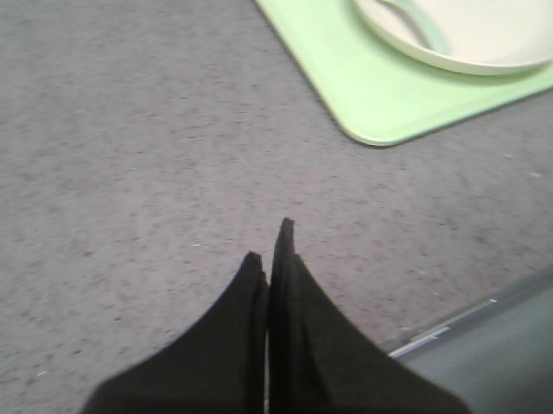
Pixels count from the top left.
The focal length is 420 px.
Say whether the point at <507, 39> is located less than 20 centimetres from the camera that shot this. -> No.
Say whether the point at <41, 367> is located less than 16 centimetres from the camera that shot this. -> No.
Say whether the point at <234, 188> is located less than 21 centimetres from the camera that shot this. -> No.
Say whether the point at <185, 337> is located less than 3 centimetres from the camera that shot this. -> No.
Say whether the point at <255, 136> is located less than 17 centimetres from the camera that shot this. -> No.
Say whether the point at <281, 343> is located less than 20 centimetres from the camera that shot this. -> Yes.
Give me the range from the camera to the point at <442, 169>. -> 34.1 centimetres.
